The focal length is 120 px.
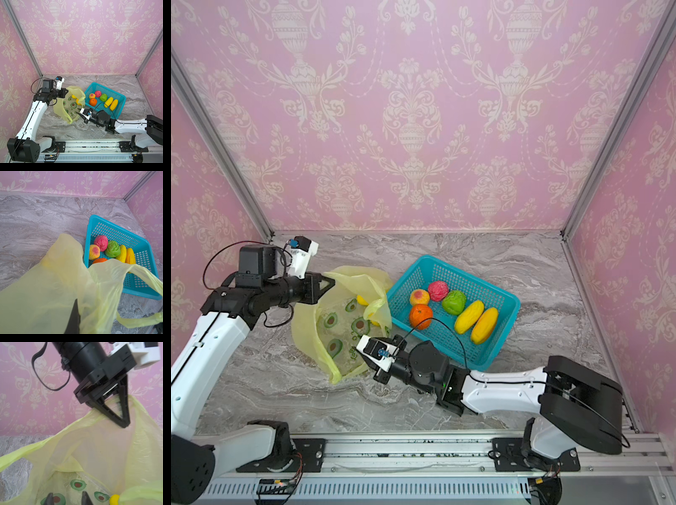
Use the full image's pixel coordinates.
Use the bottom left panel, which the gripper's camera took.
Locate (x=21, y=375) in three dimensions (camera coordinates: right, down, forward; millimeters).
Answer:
(-245, -184, 478)

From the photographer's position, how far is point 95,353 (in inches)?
6.94

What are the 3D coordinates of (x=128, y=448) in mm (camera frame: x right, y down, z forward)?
(90, 46, 248)

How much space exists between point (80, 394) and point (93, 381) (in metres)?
0.048

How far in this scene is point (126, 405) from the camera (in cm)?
21.4

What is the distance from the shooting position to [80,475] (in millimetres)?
426

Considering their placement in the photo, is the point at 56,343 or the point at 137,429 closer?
the point at 56,343

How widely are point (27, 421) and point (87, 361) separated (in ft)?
1.601

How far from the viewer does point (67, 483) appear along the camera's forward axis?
37.5 centimetres

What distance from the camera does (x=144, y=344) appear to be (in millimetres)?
201

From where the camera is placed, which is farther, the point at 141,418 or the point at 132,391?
the point at 132,391

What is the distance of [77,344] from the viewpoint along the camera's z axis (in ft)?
0.568

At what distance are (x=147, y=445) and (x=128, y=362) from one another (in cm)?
12.8

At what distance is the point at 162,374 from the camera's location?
0.607 meters

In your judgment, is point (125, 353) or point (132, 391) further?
point (132, 391)

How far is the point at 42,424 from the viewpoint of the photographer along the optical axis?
0.624m

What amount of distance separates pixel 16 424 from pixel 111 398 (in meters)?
0.496
